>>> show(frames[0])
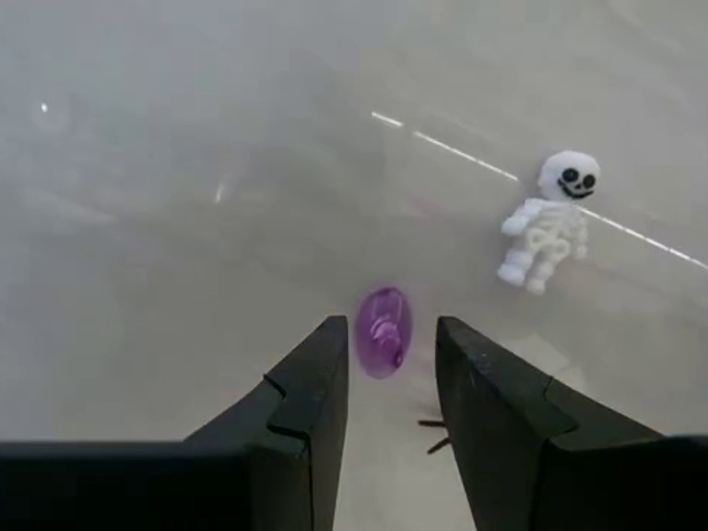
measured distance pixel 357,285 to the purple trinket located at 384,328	0.5 in
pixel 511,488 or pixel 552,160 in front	pixel 511,488
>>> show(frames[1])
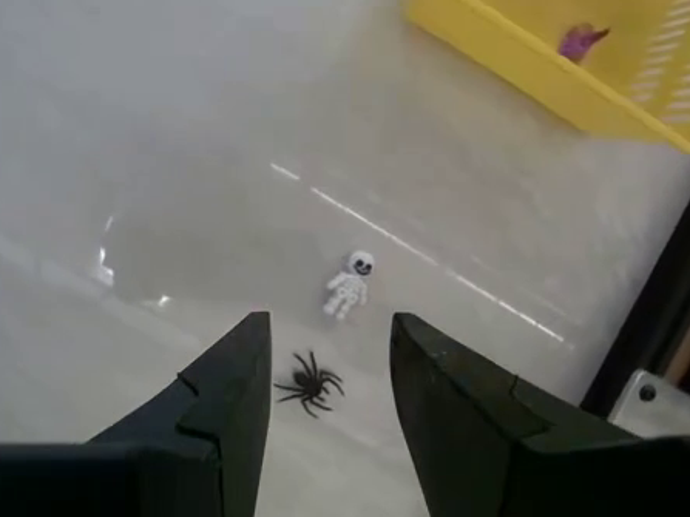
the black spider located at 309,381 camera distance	10.1 in
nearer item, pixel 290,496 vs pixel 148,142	pixel 148,142
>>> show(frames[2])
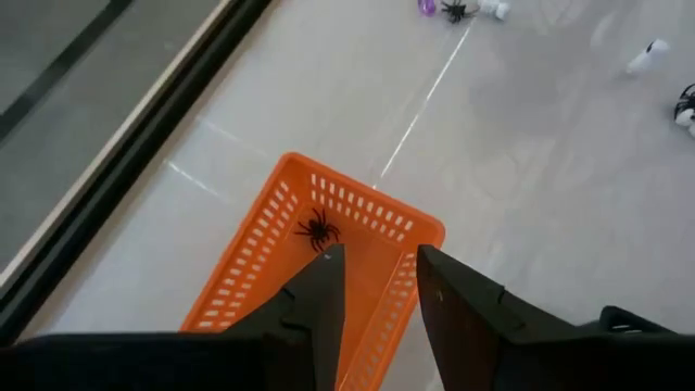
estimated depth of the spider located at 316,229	10.4 in
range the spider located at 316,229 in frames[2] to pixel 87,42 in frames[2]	62.0 in
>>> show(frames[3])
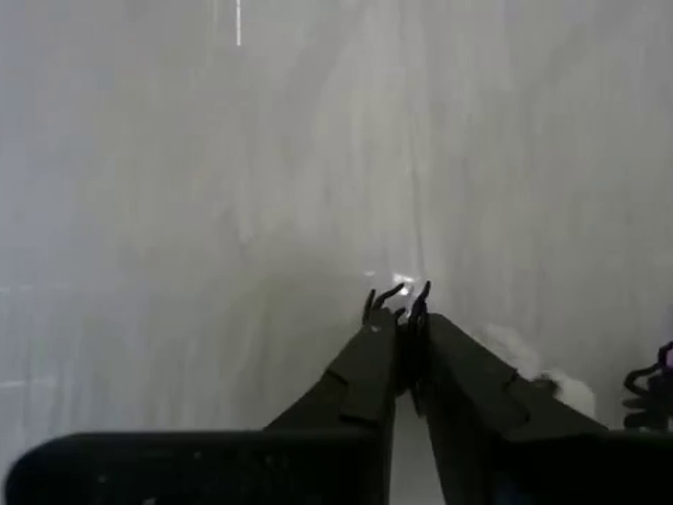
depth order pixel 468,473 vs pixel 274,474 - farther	pixel 468,473
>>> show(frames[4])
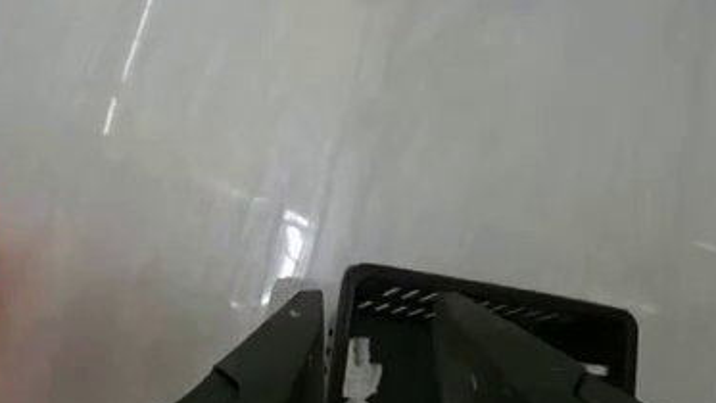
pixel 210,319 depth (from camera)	9.1 in
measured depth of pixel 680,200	12.3 in
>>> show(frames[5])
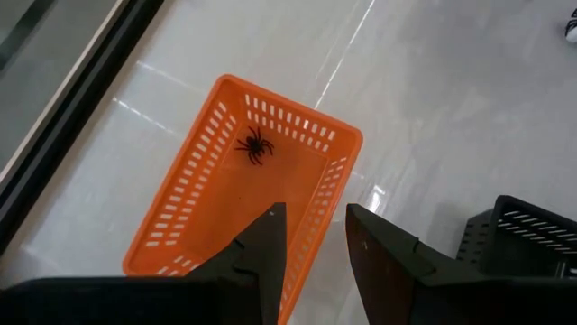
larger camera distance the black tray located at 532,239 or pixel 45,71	pixel 45,71
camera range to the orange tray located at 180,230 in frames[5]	9.3 in
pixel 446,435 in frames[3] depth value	2.9 in
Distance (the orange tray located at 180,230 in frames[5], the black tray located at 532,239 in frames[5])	11.4 in
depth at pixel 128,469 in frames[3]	1.4 in
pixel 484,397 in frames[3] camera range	2.6 in
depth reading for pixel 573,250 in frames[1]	11.4 in
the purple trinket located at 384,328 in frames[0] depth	4.9 in
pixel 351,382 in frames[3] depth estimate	2.8 in
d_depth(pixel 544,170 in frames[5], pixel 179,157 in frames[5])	2.3 in
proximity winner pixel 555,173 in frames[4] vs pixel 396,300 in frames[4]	pixel 396,300 in frames[4]
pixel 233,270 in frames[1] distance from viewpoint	9.4 in
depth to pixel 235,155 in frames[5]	10.0 in
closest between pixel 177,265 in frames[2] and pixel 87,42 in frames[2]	pixel 177,265 in frames[2]
